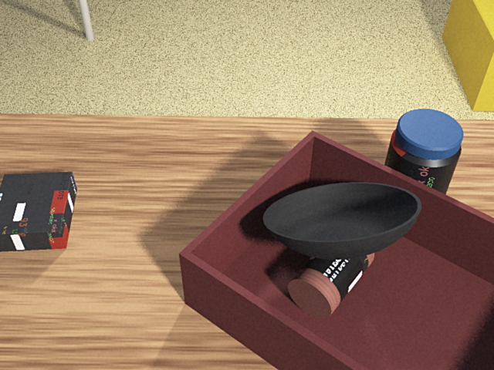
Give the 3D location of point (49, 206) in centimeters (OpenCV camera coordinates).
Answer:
(-19.7, 2.2, 58.1)

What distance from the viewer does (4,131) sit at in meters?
0.70

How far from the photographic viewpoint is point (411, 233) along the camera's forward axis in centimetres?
58.0

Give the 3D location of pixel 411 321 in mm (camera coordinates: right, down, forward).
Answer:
(147, 122, 522)

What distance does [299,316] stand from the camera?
1.722 ft

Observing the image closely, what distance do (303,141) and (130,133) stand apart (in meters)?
0.23

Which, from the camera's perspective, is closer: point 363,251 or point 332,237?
point 363,251

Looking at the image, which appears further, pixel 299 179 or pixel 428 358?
pixel 299 179

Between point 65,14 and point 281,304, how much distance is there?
1.96m

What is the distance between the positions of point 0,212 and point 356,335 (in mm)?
360

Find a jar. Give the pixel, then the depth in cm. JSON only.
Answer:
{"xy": [426, 147], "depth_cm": 53.4}

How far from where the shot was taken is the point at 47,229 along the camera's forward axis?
1.840ft

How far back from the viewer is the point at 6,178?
0.61 m

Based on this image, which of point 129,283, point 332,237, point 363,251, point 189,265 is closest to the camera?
point 363,251

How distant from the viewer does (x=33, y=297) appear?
540mm

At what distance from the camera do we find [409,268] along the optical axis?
0.56m

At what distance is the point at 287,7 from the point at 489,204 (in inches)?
69.57

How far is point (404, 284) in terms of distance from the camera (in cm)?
55.0
